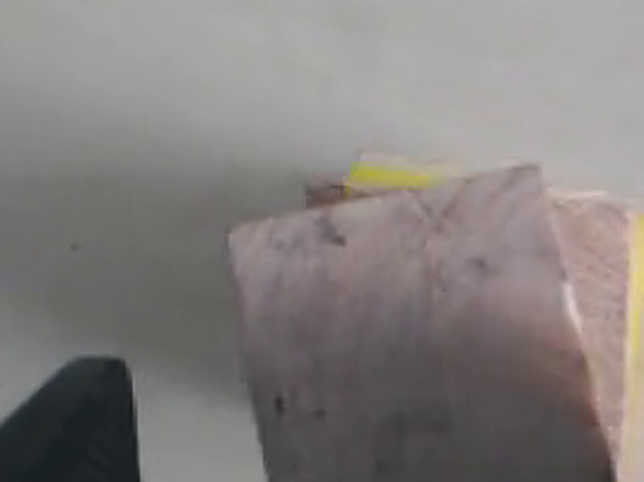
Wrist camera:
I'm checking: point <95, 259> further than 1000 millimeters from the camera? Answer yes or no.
no

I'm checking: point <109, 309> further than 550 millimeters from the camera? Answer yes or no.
no

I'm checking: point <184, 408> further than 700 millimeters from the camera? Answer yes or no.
no

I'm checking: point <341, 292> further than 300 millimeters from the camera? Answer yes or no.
no

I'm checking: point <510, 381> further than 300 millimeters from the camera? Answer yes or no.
no

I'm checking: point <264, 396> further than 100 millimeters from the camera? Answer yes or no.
yes

